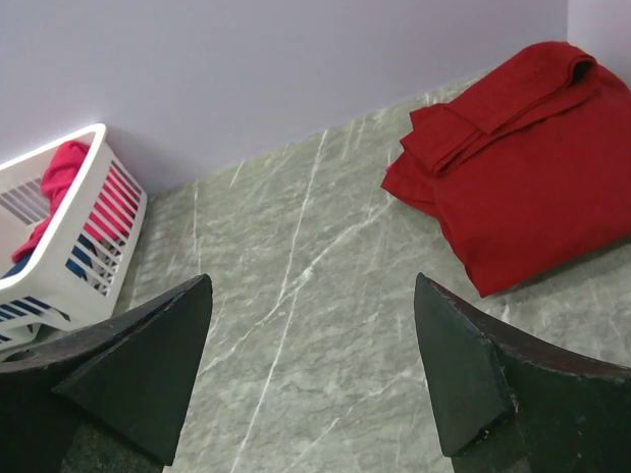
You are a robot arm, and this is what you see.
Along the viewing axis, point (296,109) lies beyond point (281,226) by 8 centimetres.
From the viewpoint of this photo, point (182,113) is 62 centimetres away.
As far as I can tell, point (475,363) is 9 centimetres from the camera.
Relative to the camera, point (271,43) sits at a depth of 55 centimetres.
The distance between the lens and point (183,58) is 56 centimetres.
